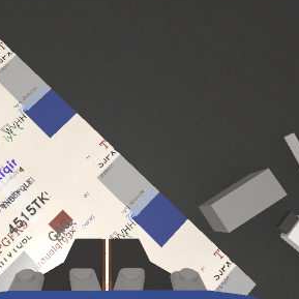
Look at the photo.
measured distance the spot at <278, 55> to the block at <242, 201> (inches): 5.7
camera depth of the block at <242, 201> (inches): 8.9
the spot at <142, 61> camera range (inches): 10.7
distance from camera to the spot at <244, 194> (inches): 9.0
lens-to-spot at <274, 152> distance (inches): 10.7
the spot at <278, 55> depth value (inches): 11.5
